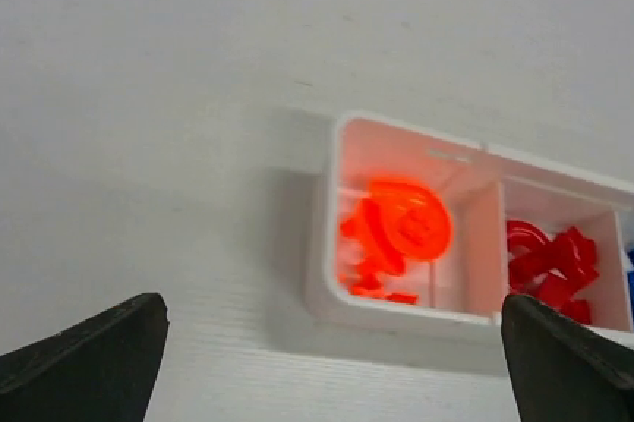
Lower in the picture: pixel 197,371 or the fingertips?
pixel 197,371
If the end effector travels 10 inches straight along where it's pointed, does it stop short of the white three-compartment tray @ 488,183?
no
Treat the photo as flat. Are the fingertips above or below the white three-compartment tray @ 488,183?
below
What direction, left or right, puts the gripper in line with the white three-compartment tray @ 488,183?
right
